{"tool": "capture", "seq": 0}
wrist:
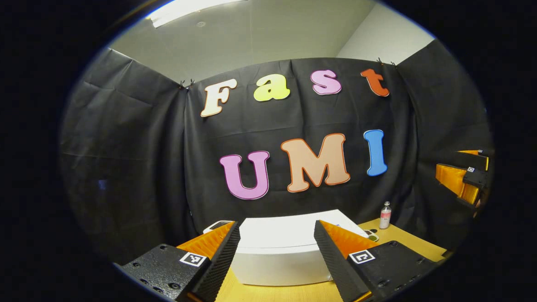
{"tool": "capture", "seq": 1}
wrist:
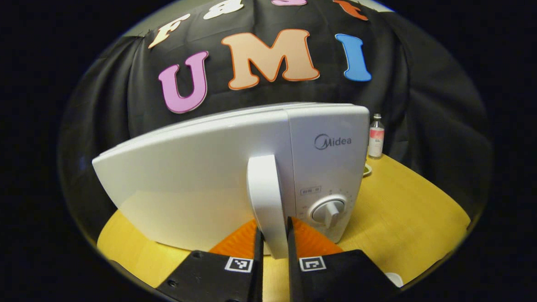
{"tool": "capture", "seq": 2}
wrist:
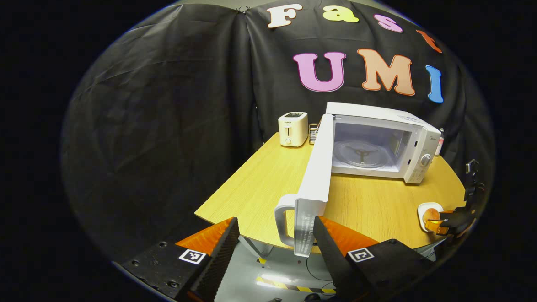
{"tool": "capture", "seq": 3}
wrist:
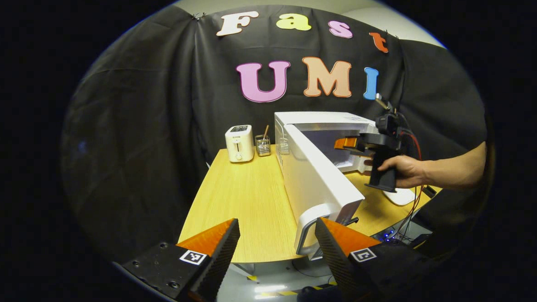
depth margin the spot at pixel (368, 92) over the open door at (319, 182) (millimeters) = 620
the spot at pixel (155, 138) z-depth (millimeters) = 480
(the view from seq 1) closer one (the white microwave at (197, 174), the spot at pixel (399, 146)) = white microwave at (197, 174)
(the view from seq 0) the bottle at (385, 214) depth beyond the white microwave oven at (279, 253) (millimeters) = 195
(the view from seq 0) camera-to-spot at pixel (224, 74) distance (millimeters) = 941
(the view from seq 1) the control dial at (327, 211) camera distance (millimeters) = 125
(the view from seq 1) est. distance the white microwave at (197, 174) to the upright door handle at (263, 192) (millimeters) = 63
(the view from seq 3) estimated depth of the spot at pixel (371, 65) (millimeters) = 694
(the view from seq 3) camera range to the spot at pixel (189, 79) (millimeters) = 696
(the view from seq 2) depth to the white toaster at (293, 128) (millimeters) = 691
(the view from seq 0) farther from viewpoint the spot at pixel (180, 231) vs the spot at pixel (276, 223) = spot at pixel (180, 231)
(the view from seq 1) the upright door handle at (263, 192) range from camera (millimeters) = 90
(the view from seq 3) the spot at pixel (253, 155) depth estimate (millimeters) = 750
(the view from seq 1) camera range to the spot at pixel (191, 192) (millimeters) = 121
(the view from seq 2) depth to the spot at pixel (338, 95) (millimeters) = 736
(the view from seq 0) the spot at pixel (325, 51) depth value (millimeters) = 941
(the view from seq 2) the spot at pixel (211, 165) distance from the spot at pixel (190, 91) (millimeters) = 442
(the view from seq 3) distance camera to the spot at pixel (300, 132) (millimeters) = 364
